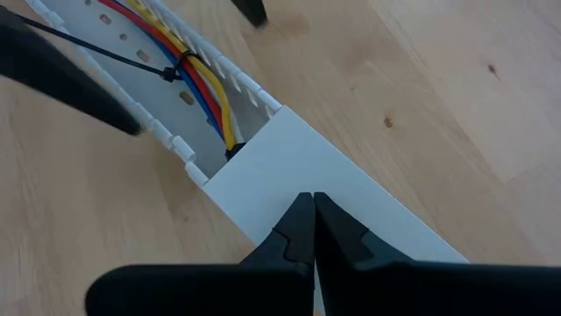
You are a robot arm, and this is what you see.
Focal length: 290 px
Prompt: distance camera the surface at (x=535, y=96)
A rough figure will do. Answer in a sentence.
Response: The camera is separated from the surface at (x=535, y=96) by 155 mm.

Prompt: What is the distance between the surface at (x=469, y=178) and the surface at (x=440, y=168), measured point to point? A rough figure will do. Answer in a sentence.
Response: As the crow flies, the surface at (x=469, y=178) to the surface at (x=440, y=168) is 15 mm.

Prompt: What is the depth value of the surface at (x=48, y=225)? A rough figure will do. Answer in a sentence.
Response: The camera's distance to the surface at (x=48, y=225) comes out to 164 mm.

